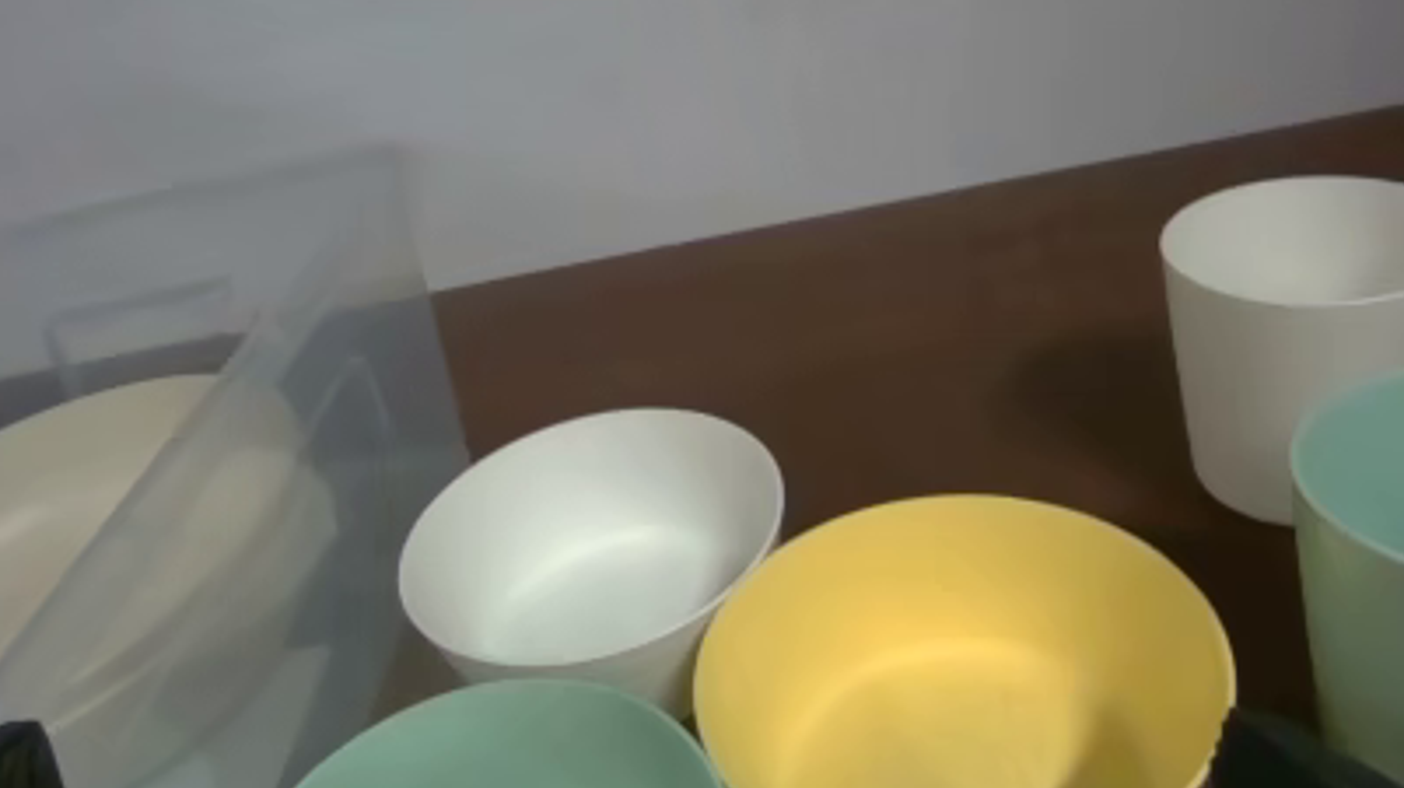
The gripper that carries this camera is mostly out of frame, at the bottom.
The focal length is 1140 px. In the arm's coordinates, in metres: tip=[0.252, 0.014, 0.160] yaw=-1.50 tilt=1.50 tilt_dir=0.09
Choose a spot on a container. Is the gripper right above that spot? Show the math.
Container: pixel (243, 281)
Where the gripper would land: below the picture
Error right in the picture ≈ -0.167 m
Error up in the picture ≈ 0.335 m
Picture right, in the arm's axes = (cos(yaw), sin(yaw)) = (cos(-1.50), sin(-1.50)) = (0.071, -0.997)
Picture up, in the arm's axes = (-sin(yaw), cos(yaw)) = (0.997, 0.071)
Move = error right × picture right + error up × picture up = -0.167 × (0.071, -0.997) + 0.335 × (0.997, 0.071) = (0.322, 0.190) m
Target = tip + move = (0.252, 0.014) + (0.322, 0.190) = (0.574, 0.204) m
Distance to move = √(0.322² + 0.190²) = 0.374 m
Lined up (within 0.02 m)? 0.374 ≥ 0.02, so no
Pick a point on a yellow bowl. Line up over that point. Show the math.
Yellow bowl: pixel (964, 667)
Where the gripper would land: below the picture
Error right in the picture ≈ 0.058 m
Error up in the picture ≈ 0.171 m
Picture right, in the arm's axes = (cos(yaw), sin(yaw)) = (cos(-1.50), sin(-1.50)) = (0.071, -0.997)
Picture up, in the arm's axes = (-sin(yaw), cos(yaw)) = (0.997, 0.071)
Move = error right × picture right + error up × picture up = 0.058 × (0.071, -0.997) + 0.171 × (0.997, 0.071) = (0.175, -0.046) m
Target = tip + move = (0.252, 0.014) + (0.175, -0.046) = (0.427, -0.032) m
Distance to move = √(0.175² + (-0.046)²) = 0.181 m
Already lined up (within 0.02 m)? 0.181 ≥ 0.02, so no
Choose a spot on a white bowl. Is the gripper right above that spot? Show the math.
White bowl: pixel (575, 558)
Where the gripper would land: below the picture
Error right in the picture ≈ -0.056 m
Error up in the picture ≈ 0.252 m
Picture right, in the arm's axes = (cos(yaw), sin(yaw)) = (cos(-1.50), sin(-1.50)) = (0.071, -0.997)
Picture up, in the arm's axes = (-sin(yaw), cos(yaw)) = (0.997, 0.071)
Move = error right × picture right + error up × picture up = -0.056 × (0.071, -0.997) + 0.252 × (0.997, 0.071) = (0.247, 0.074) m
Target = tip + move = (0.252, 0.014) + (0.247, 0.074) = (0.499, 0.088) m
Distance to move = √(0.247² + 0.074²) = 0.258 m
Lined up (within 0.02 m)? 0.258 ≥ 0.02, so no
